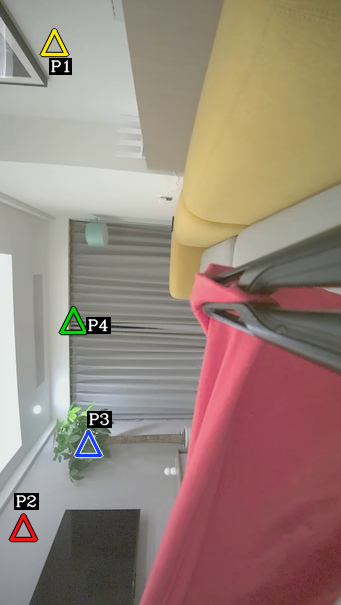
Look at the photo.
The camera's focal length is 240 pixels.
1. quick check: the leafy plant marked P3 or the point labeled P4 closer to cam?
the leafy plant marked P3
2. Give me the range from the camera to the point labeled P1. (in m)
0.9 m
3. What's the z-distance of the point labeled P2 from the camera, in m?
2.2 m
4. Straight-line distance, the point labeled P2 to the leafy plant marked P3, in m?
0.9 m
